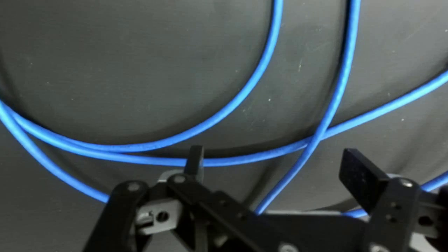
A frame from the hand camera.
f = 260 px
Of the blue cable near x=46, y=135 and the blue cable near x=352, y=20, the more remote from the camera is the blue cable near x=46, y=135.
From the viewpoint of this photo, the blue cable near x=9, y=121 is 17.1 centimeters away.
